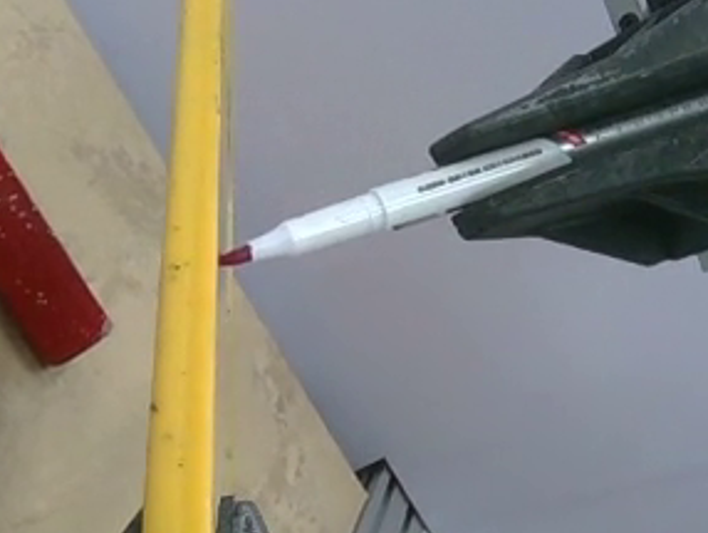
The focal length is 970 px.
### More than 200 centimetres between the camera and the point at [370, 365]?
nope

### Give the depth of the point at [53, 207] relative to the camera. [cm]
Close to 55.9 centimetres.

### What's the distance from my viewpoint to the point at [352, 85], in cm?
About 73.4 centimetres.

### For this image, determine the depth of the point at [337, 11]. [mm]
The camera is 723 millimetres from the point at [337, 11].

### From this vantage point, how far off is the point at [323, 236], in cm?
The camera is 20.3 centimetres from the point at [323, 236].

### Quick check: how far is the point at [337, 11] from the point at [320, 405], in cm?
They're about 31.0 centimetres apart.

